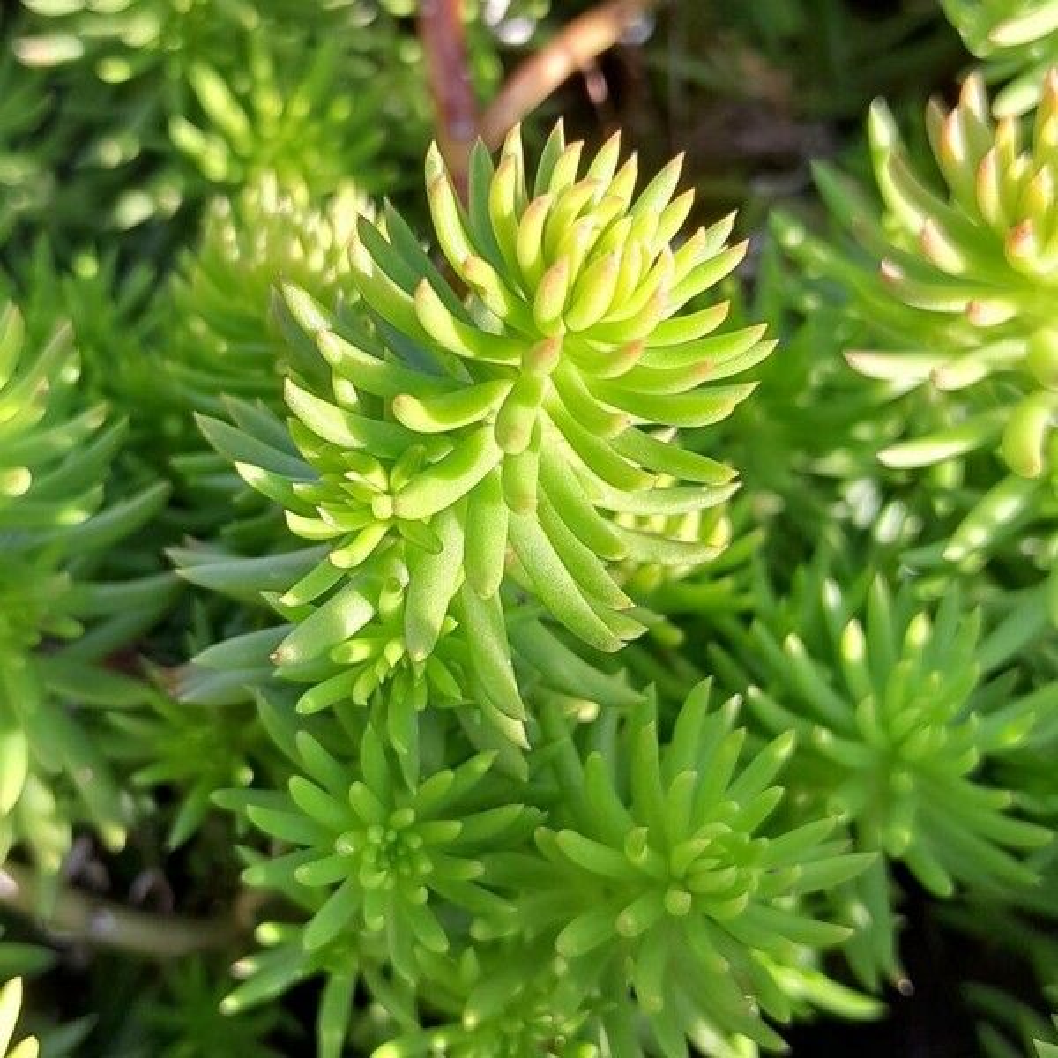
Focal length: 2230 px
From the lens, the green succulent rosette near 506,409 is about 17.5 centimeters away.
A straight line from the spot at 394,441 to the green succulent rosette near 506,409 would be 1.0 centimeters long.
The photo places the spot at 552,455 at a depth of 18.1 centimeters.
The photo places the spot at 417,628 at a depth of 17.6 centimeters.
